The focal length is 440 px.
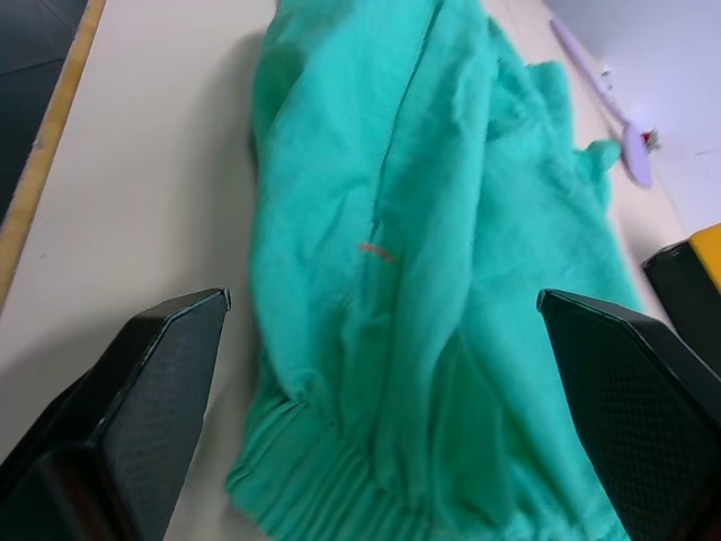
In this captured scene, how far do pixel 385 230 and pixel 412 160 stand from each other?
3.3 cm

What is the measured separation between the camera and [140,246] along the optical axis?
116 mm

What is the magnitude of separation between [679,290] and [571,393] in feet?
1.35

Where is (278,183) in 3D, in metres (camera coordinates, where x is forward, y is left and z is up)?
(0.119, 0.022, 0.022)

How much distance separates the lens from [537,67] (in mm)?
295

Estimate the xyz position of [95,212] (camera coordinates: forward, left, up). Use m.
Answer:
(0.112, 0.068, 0.014)

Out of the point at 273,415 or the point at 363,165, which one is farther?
the point at 363,165

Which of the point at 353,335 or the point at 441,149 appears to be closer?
the point at 353,335

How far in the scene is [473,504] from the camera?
0.10m

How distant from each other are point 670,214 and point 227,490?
0.72 metres

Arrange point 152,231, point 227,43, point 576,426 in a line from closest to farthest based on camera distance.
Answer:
point 576,426 → point 152,231 → point 227,43

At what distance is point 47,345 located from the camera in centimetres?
9.3

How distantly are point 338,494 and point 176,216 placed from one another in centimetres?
8.5

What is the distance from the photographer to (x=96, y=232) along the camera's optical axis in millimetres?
110

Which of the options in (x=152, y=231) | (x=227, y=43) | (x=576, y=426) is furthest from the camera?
(x=227, y=43)

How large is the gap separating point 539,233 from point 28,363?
177 mm

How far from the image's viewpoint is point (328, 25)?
0.476 ft

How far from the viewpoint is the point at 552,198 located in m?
0.21

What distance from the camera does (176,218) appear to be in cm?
12.6

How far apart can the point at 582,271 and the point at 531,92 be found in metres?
0.12

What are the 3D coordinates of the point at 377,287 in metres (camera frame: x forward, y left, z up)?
(0.124, -0.005, -0.006)

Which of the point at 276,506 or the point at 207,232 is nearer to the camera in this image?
the point at 276,506

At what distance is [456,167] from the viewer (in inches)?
6.02
